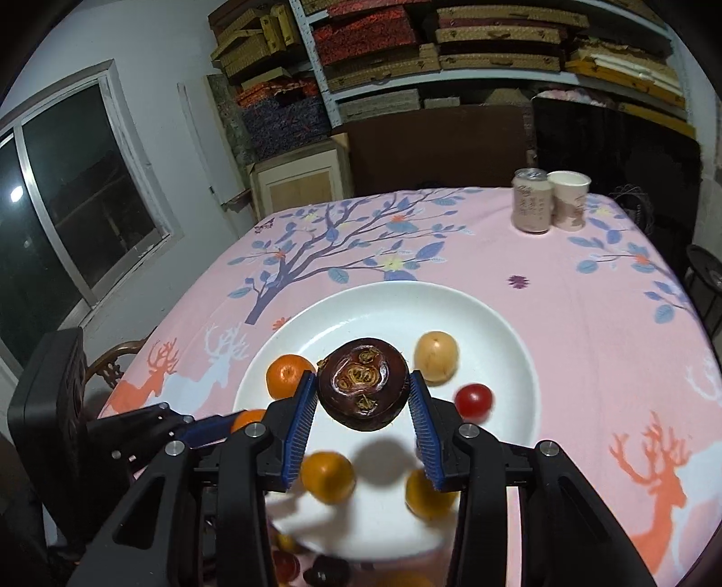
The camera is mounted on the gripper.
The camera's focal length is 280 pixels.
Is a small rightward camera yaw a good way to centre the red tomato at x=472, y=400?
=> Yes
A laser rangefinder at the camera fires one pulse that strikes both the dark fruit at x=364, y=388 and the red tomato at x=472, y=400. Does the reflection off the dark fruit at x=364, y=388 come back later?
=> No
